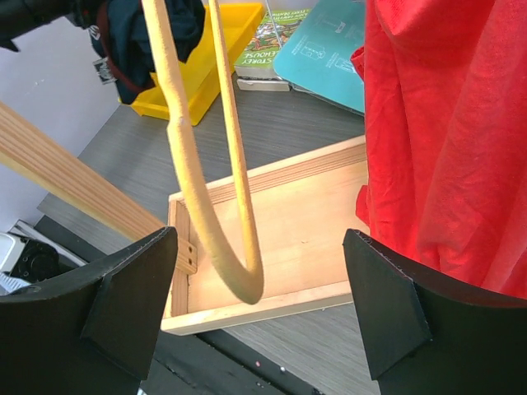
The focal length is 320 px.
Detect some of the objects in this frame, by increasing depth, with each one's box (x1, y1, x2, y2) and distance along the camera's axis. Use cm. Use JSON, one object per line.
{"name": "red cloth", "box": [352, 0, 527, 298], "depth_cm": 23.0}
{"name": "dark blue cloth", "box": [91, 0, 205, 105], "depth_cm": 50.9}
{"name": "wooden tray", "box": [161, 137, 367, 335], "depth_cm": 53.8}
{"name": "light blue folder", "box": [273, 0, 365, 114], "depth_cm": 59.6}
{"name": "green book", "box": [235, 9, 310, 79], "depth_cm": 70.8}
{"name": "yellow plastic bin", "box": [131, 3, 265, 126], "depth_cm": 86.7}

